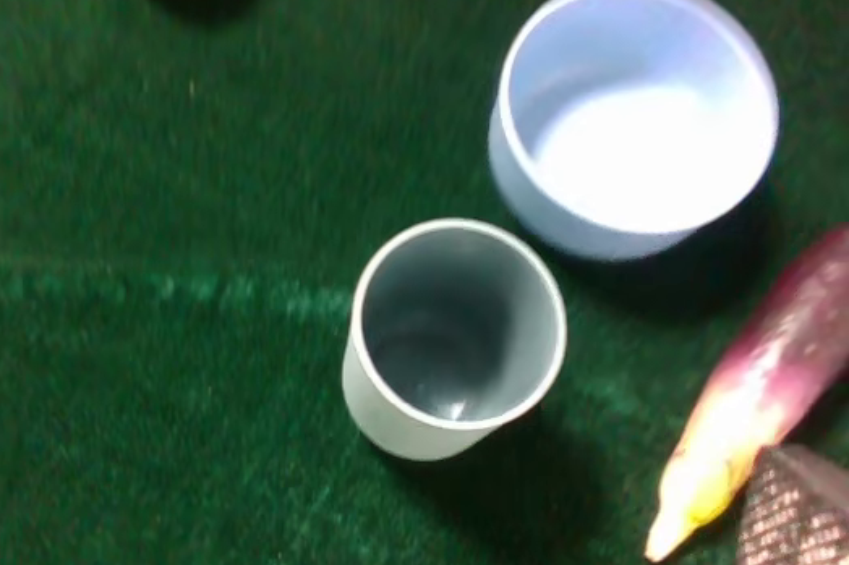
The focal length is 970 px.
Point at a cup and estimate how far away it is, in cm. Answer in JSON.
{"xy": [457, 331], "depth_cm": 41.4}
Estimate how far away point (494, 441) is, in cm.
41.5
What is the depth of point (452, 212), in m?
0.449
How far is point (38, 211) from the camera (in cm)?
43.6
